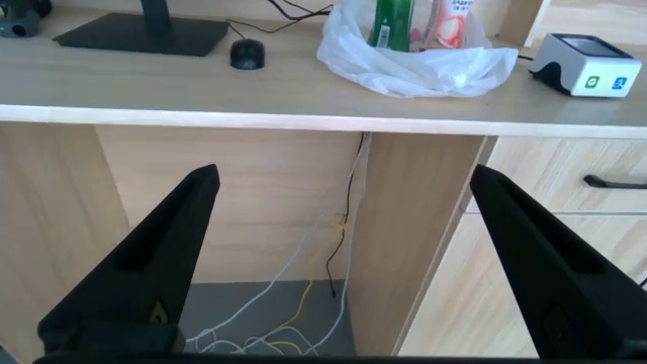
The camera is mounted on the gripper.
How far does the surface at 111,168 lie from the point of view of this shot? 870 mm.
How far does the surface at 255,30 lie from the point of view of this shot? 615 mm.
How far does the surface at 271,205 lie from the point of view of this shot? 1002 mm.
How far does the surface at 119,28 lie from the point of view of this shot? 531 mm.
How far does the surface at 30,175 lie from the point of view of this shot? 608 mm.
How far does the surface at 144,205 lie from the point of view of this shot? 963 mm.
